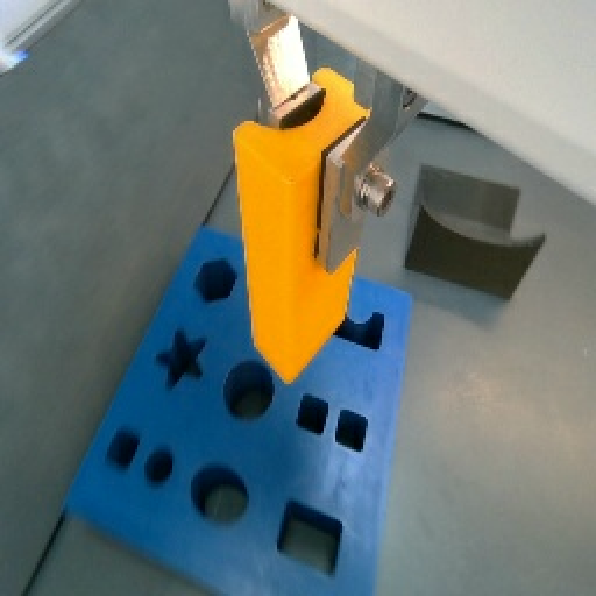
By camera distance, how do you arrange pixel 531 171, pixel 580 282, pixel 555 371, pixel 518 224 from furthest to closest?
pixel 531 171
pixel 518 224
pixel 580 282
pixel 555 371

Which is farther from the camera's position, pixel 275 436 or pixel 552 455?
pixel 552 455

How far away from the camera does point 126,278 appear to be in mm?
377

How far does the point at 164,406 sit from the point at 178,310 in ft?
0.24

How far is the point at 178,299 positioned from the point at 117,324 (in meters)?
0.07

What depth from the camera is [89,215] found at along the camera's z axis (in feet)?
1.17

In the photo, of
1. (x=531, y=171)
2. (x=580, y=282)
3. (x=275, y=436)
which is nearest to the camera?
(x=275, y=436)

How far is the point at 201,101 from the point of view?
47.3 centimetres

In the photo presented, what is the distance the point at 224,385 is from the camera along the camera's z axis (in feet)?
1.02

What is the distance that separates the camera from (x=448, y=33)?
2.53 inches

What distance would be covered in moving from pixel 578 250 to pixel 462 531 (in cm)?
30.9

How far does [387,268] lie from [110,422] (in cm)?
30.9

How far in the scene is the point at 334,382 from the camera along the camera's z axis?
0.31m

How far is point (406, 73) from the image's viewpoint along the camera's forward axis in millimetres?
73

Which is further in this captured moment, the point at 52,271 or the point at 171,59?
the point at 171,59

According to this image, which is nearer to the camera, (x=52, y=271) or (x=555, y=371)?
(x=52, y=271)

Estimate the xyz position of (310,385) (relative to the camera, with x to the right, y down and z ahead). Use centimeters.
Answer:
(1.7, 5.4, 31.0)

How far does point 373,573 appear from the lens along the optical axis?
0.812ft

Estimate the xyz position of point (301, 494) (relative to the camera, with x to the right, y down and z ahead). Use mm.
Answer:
(8, 108, 271)

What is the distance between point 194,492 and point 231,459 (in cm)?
3.5

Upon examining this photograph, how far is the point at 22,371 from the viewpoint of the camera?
0.30 metres

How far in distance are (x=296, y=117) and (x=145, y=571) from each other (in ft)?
0.97

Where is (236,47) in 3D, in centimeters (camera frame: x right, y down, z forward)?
(-8.1, -28.0, 53.4)
